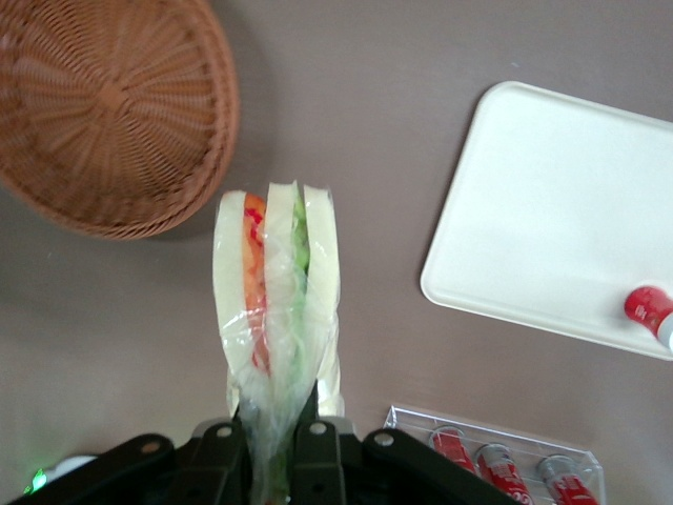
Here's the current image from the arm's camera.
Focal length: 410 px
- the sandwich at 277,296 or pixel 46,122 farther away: pixel 46,122
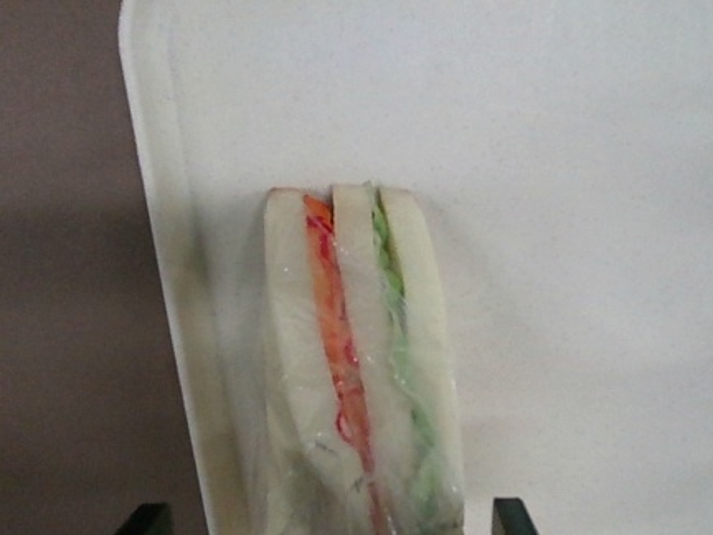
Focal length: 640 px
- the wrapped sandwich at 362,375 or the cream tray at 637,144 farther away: cream tray
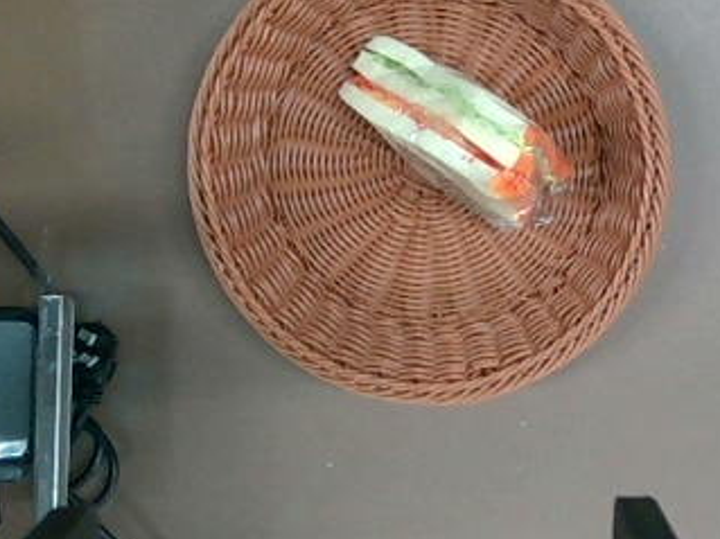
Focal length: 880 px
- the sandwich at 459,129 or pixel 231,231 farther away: pixel 231,231
